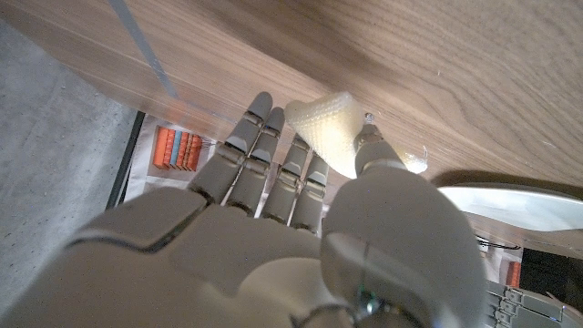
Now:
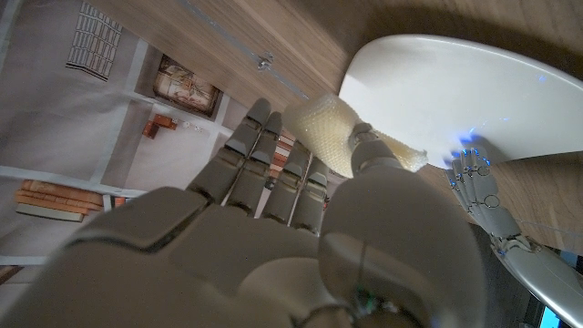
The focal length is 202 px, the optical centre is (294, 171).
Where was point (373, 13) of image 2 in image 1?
[453, 170]
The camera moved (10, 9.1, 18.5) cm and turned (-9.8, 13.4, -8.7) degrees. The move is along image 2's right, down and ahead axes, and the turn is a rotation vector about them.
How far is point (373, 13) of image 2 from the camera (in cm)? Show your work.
Same point in image 1: (453, 170)
Lens distortion: small, but non-square pixels can throw off triangulation
Depth ~ 16.2 cm
